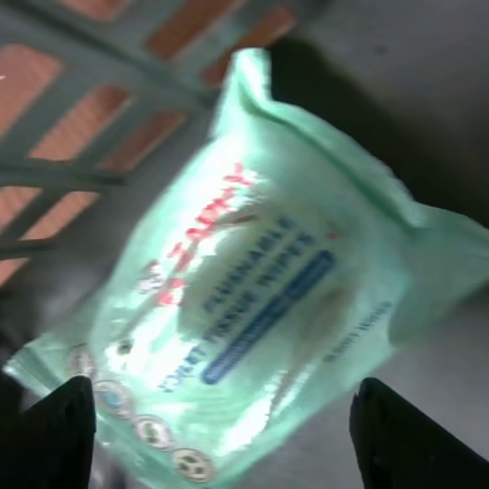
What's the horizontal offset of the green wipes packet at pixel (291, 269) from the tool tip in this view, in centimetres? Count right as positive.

1.8

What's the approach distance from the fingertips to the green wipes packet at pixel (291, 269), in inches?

0.9

